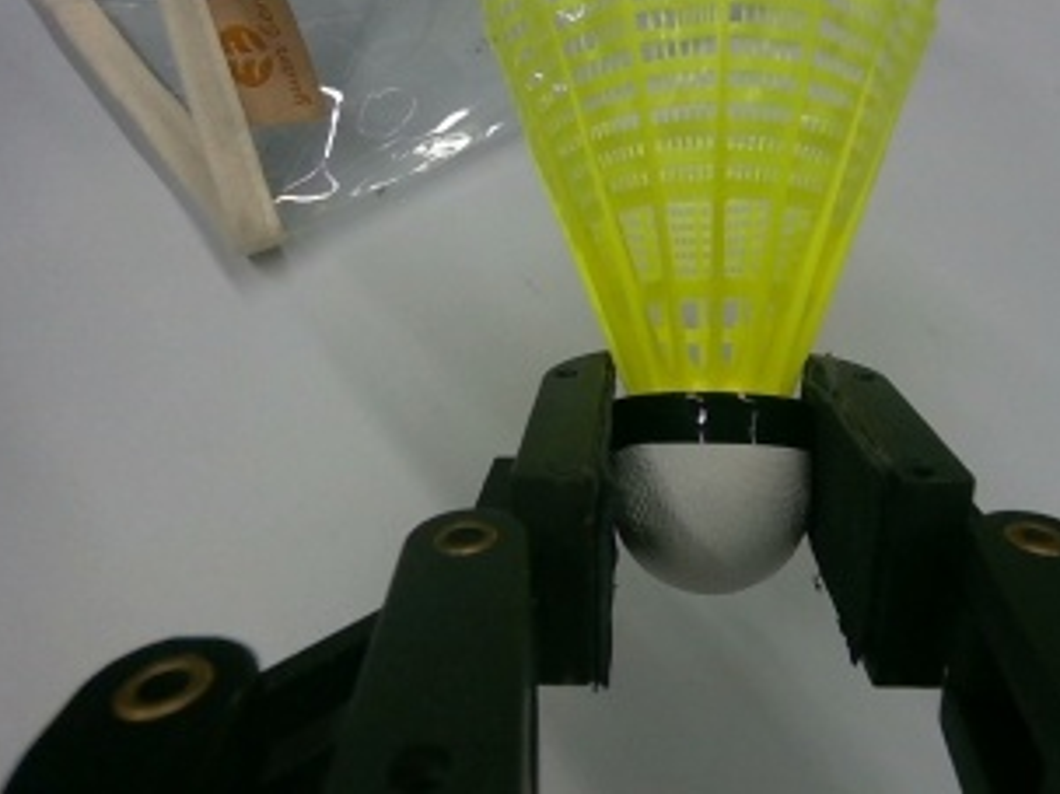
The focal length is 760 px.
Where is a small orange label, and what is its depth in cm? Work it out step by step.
Pixel: (274, 75)
Edges: (228, 66), (303, 38)
Size in the image = √((303 − 228)² + (66 − 38)²) = 80 px
Actual size ≈ 1.7 cm
Distance from the camera = focal length × actual size ÷ size in the image = 760 × 1.7 ÷ 80 = 16.1 cm
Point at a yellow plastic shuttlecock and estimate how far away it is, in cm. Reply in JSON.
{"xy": [711, 68], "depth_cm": 7.3}
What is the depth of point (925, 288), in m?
0.18
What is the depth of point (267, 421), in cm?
15.5
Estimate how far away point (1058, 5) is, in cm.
23.2
